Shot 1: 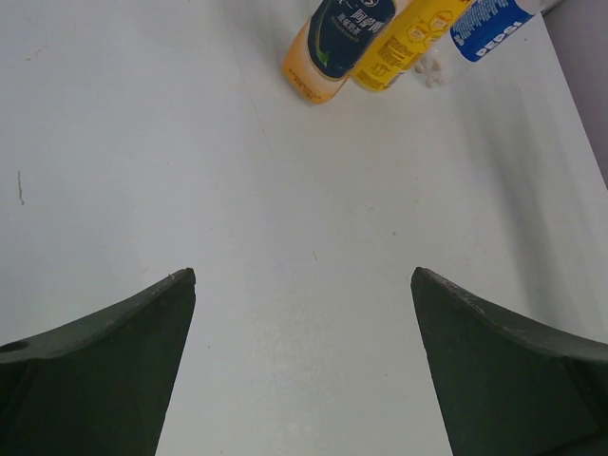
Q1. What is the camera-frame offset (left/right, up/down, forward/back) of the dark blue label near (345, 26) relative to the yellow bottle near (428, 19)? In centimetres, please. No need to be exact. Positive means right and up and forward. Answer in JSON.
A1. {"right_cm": -8, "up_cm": -3, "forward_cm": -4}

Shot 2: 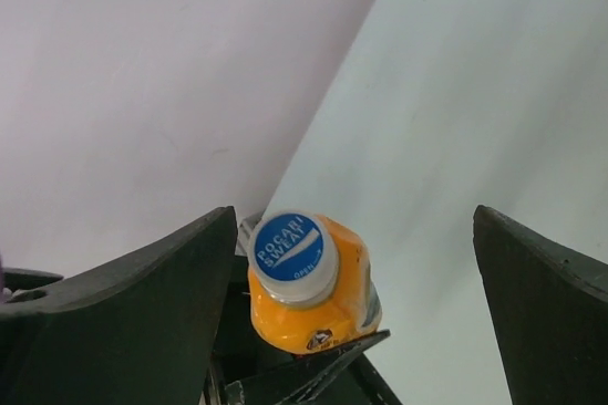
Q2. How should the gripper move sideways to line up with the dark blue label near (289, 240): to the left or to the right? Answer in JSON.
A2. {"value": "left"}

